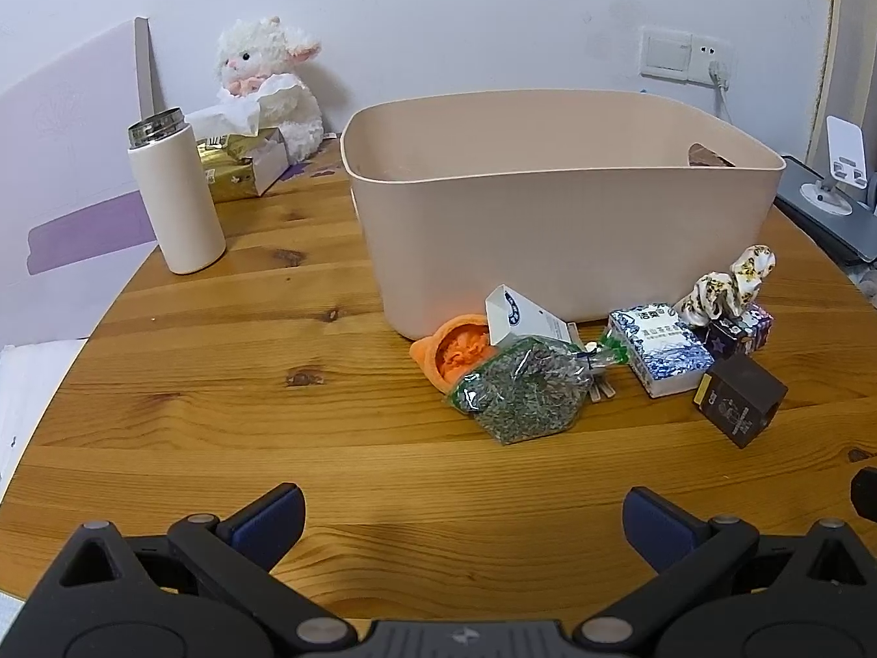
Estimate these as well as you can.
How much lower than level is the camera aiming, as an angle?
roughly 39 degrees
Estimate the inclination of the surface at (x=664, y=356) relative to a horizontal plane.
roughly 3 degrees
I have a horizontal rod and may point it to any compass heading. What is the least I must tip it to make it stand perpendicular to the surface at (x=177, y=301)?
roughly 90 degrees
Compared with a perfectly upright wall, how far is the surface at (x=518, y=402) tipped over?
roughly 32 degrees
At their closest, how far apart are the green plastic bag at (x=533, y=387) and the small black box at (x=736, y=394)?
roughly 0.051 m
